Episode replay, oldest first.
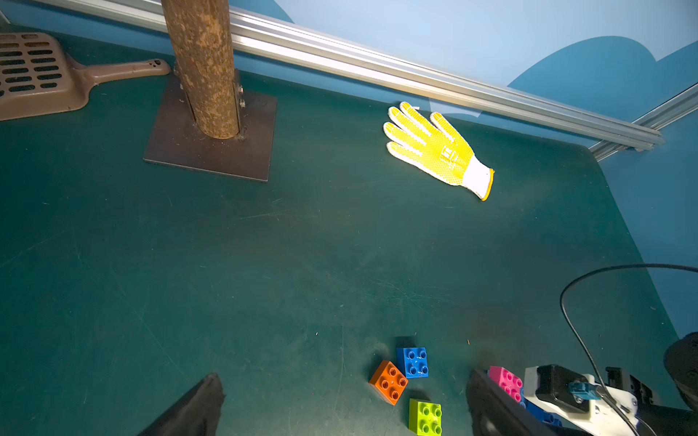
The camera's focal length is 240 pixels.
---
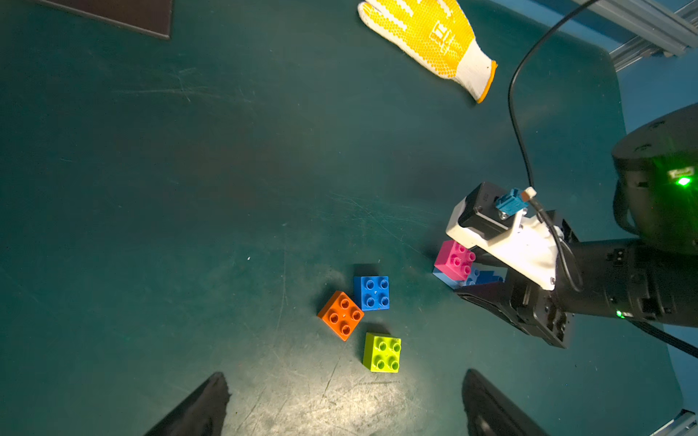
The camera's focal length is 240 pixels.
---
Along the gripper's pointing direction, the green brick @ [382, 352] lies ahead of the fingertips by 10.1 cm.
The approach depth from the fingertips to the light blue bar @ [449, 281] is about 16.7 cm.
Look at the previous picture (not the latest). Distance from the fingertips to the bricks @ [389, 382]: 22.1 cm.
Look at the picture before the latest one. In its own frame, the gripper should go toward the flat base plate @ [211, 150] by 17.6 cm to the left and 3.0 cm up.
